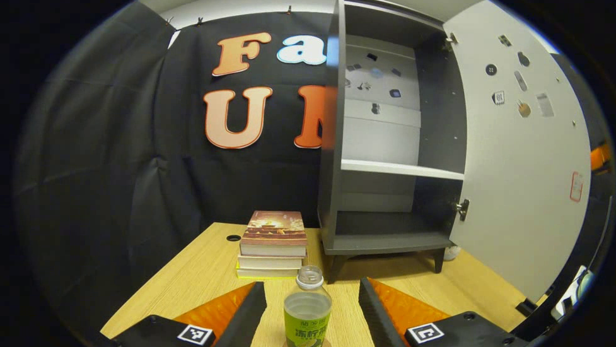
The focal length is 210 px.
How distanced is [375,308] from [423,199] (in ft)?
2.090

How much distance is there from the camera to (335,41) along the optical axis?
1.367ft

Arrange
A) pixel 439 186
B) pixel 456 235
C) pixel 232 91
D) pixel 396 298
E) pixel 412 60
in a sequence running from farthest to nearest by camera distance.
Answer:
pixel 232 91
pixel 412 60
pixel 439 186
pixel 456 235
pixel 396 298

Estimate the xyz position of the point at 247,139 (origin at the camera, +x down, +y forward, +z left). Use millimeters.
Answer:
(-173, 854, 266)

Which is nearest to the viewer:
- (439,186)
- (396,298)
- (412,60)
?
(396,298)

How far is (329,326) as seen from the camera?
0.930 ft

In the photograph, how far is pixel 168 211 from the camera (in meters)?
0.815

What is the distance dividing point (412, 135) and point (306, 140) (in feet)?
1.405

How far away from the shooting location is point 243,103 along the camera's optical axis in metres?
0.835

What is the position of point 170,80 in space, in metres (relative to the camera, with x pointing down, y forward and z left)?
(-0.567, 0.753, 0.699)

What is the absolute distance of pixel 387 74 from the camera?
665mm

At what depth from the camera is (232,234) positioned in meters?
0.739

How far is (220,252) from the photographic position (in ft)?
1.896

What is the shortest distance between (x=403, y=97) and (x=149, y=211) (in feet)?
3.966

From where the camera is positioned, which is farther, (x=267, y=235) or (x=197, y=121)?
(x=197, y=121)

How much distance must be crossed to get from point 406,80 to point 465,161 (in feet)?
1.512

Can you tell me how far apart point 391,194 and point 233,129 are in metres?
0.730

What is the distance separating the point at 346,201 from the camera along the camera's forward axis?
0.682 meters

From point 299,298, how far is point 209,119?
911 mm

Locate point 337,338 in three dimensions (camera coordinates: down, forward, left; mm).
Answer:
(340, 248, -55)

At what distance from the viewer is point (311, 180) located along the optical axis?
2.829ft

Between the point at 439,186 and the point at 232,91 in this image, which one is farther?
the point at 232,91

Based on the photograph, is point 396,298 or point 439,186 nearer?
point 396,298
